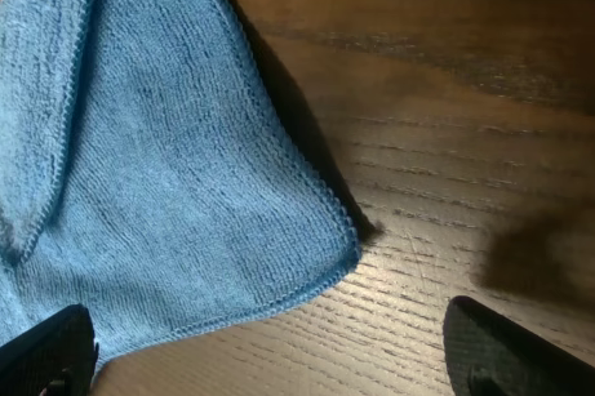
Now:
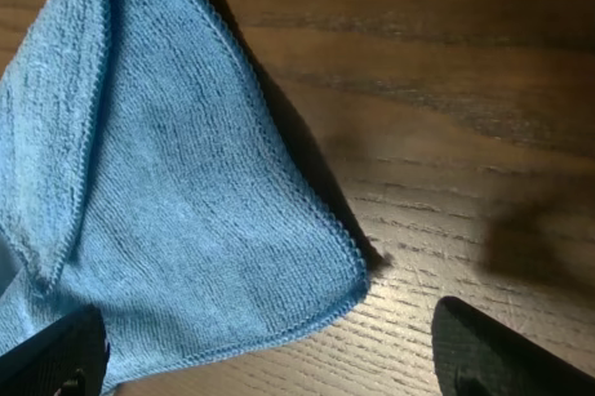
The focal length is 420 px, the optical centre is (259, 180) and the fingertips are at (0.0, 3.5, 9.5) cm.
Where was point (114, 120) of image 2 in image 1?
[97, 85]
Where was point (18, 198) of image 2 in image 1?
out of view
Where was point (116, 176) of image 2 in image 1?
[100, 143]
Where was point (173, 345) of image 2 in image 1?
[161, 318]
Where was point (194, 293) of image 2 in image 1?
[180, 265]
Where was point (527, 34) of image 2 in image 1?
out of view
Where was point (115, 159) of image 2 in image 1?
[98, 126]
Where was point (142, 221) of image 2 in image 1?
[126, 191]
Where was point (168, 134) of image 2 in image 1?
[154, 99]
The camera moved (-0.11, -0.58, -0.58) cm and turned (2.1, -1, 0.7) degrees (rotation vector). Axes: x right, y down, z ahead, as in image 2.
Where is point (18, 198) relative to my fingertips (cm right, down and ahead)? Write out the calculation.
Same point in image 1: out of view, so can't triangulate
Depth ≈ 19.9 cm
Right of the camera = (x - centre x) × depth / focal length = (18 - 259) × 19.9 / 420 = -11.4 cm
Down from the camera = (y - centre y) × depth / focal length = (198 - 180) × 19.9 / 420 = 0.9 cm
From the fingertips = (right, down, depth) - fingertips = (-11.4, 0.9, 19.9) - (0.0, 3.5, 9.5) = (-11.4, -2.6, 10.4) cm
Between the fingers? no
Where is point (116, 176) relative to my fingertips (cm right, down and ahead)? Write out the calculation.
Same point in image 1: (100, 143)
Lens distortion: small
Without the rotation = (100, 143) rotated by (-2.1, 1, -0.7) degrees = (108, 161)
Shift in y = 161 - 176 = -15 px
Pixels from centre = 161 - 180 = -19 px
Depth = (focal length × move down - pixels from centre × move ahead) / shift = (420 × (-0.58) - (-19) × (-0.58)) / (-15) = (-243.6 - 11.02) / (-15) = -254.62 / (-15) = 17.0 cm
Right of the camera = (x - centre x) × depth / focal length = (116 - 259) × 17.0 / 420 = -5.8 cm
Down from the camera = (y - centre y) × depth / focal length = (176 - 180) × 17.0 / 420 = -0.2 cm
From the fingertips = (right, down, depth) - fingertips = (-5.8, -0.2, 17.0) - (0.0, 3.5, 9.5) = (-5.8, -3.7, 7.5) cm
Between the fingers? no
